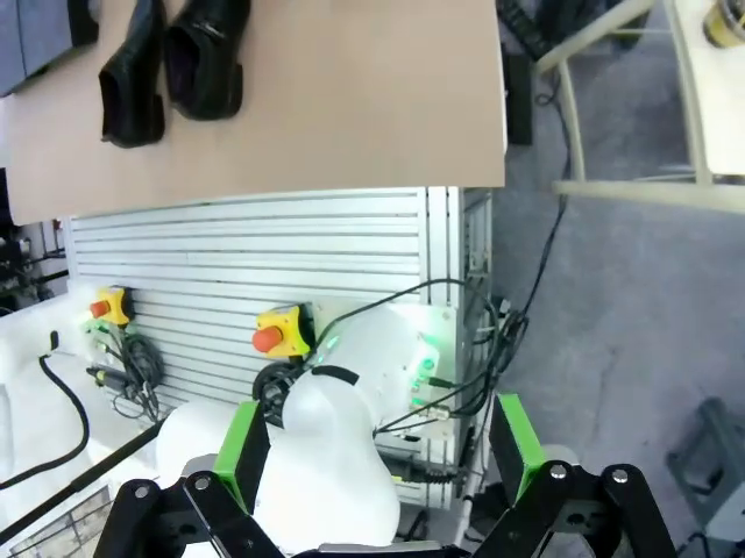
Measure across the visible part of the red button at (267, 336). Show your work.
Actual size ~ 4.9 cm
Endpoints: (254, 347), (279, 328)
Size in pixels = sqrt((279 - 254)**2 + (347 - 328)**2) = 31 px
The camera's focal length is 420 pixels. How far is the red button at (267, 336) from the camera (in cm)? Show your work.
Distance = focal length * actual size / size in pixels = 420 * 4.9 / 31 = 66.4 cm
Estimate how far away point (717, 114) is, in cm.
46.2
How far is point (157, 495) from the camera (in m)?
0.090
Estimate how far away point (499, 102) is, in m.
0.411
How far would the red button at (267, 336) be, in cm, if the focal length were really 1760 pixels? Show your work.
Distance = focal length * actual size / size in pixels = 1760 * 4.9 / 31 = 278.2 cm
